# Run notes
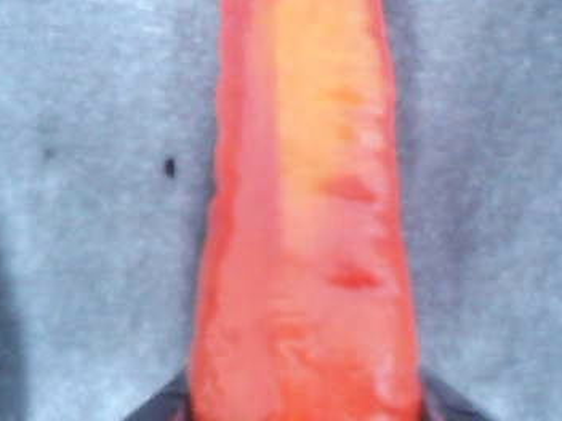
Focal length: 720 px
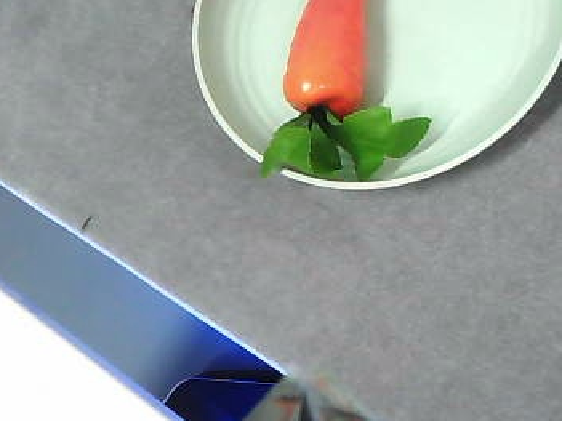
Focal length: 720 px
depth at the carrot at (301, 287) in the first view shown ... 10.7 centimeters
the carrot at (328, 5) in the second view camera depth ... 38.5 centimeters
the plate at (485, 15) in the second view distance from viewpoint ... 38.3 centimeters
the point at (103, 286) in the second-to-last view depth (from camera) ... 14.4 centimeters
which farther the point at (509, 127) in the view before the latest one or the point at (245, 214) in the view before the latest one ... the point at (509, 127) in the view before the latest one
